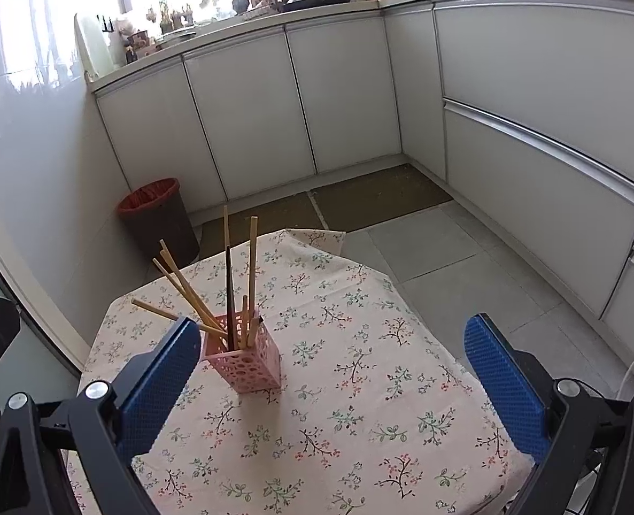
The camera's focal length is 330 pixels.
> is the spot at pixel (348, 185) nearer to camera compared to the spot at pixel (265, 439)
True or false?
False
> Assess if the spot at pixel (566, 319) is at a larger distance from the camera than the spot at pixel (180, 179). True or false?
False
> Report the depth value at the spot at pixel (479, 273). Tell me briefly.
Around 852mm.
